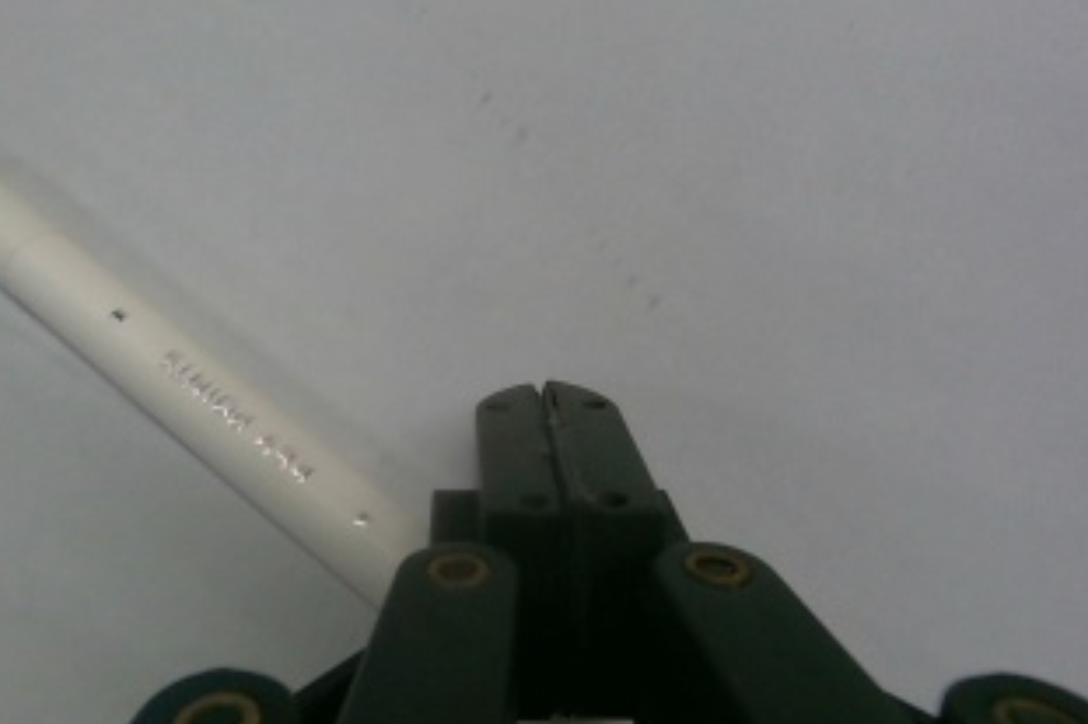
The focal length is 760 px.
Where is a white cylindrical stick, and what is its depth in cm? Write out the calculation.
Position in the image: (257, 449)
Endpoints: (131, 394), (179, 334)
Apparent span = sqrt((179 - 131)^2 + (394 - 334)^2) = 77 px
Actual span ≈ 1.2 cm
Distance from the camera = focal length * actual span / apparent span = 760 * 1.2 / 77 = 11.8 cm
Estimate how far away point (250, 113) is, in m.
0.130
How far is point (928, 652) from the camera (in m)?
0.105
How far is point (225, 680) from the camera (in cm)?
6.0
